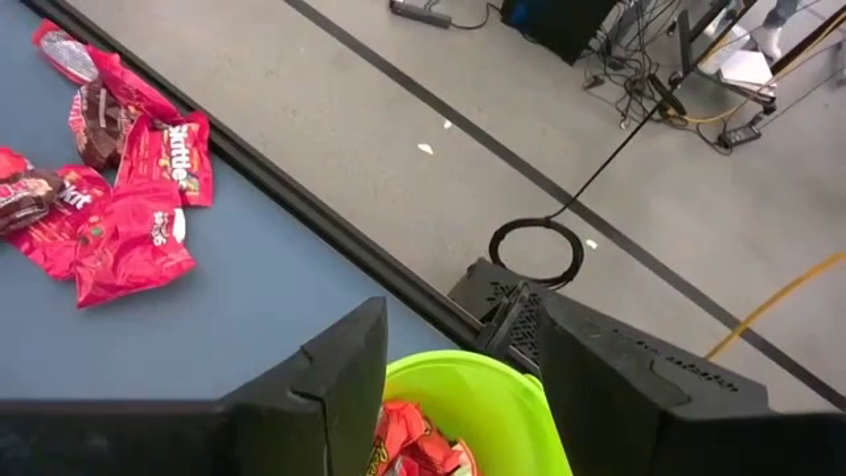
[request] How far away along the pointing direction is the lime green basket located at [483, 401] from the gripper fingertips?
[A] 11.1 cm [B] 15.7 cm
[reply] [A] 11.1 cm
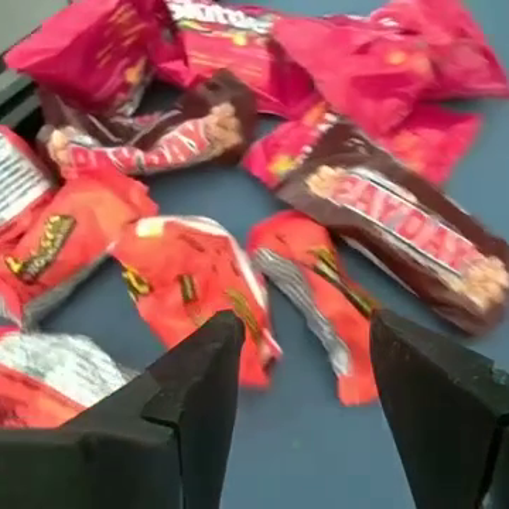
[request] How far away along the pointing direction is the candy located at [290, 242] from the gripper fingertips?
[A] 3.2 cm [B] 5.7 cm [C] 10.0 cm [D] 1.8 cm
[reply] [B] 5.7 cm
